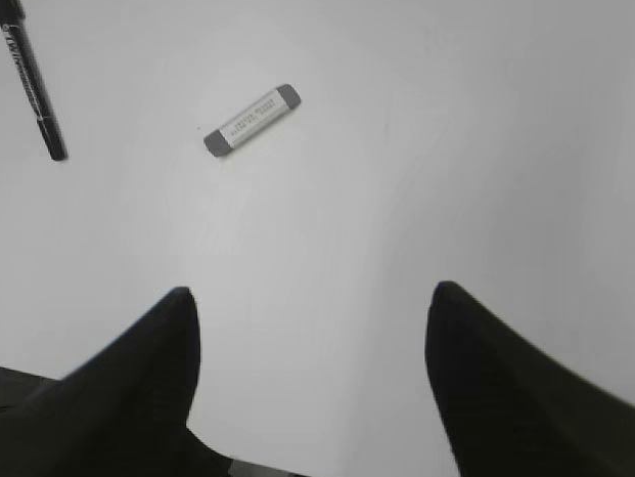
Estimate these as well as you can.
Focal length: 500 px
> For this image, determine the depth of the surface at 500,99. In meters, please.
about 0.308 meters
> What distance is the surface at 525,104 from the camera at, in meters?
about 0.307 meters
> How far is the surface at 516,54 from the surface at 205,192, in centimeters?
about 21.3 centimeters
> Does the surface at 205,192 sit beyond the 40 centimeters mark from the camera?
no
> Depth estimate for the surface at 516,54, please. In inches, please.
about 12.0 inches
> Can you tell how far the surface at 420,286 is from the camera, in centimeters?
about 31.9 centimeters
